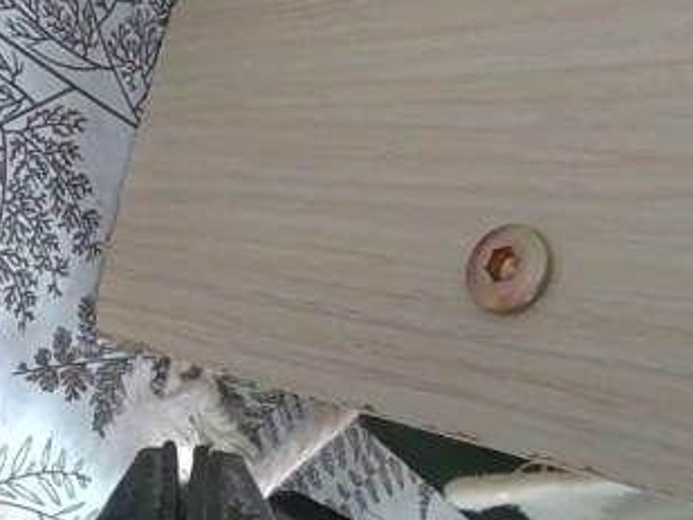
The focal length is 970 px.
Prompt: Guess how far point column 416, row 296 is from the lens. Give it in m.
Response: It's about 0.138m away.

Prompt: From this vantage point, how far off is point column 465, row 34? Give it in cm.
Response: I'd estimate 14.4cm.

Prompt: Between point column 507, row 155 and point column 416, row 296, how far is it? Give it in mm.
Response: That's roughly 22mm.

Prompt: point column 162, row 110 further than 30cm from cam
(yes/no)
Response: no

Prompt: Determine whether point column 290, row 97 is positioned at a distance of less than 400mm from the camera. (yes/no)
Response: yes

